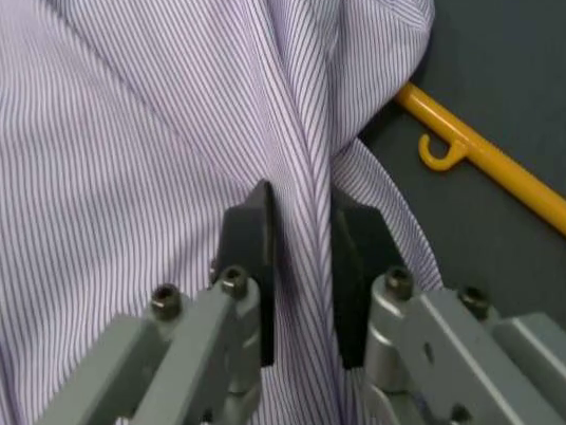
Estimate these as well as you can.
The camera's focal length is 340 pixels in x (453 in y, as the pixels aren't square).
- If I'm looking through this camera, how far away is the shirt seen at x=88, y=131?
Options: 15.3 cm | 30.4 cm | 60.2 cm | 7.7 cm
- 15.3 cm
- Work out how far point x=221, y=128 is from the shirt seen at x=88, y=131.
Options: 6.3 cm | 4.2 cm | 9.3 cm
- 6.3 cm
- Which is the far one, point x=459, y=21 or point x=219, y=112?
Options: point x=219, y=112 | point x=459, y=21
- point x=459, y=21
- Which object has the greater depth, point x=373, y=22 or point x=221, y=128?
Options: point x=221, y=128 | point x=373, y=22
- point x=373, y=22
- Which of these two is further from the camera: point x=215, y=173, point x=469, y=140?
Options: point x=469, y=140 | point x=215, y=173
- point x=469, y=140
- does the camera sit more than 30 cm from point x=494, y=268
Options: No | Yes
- No
